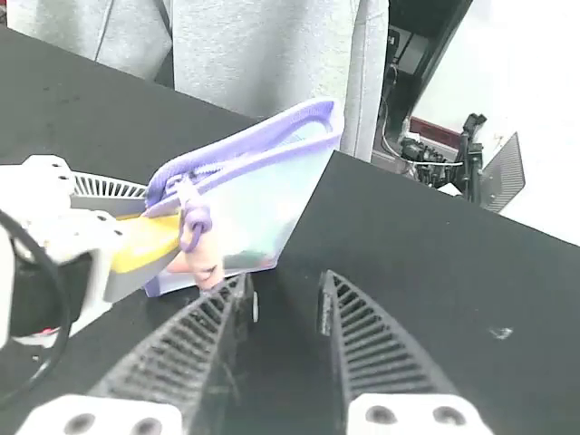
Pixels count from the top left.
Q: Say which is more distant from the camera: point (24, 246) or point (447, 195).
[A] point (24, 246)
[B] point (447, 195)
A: [B] point (447, 195)
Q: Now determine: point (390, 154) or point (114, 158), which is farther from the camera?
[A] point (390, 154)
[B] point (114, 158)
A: [A] point (390, 154)
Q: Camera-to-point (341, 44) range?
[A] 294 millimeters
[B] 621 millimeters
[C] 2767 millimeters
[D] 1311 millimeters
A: [B] 621 millimeters
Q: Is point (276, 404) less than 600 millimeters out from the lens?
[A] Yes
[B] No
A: [A] Yes
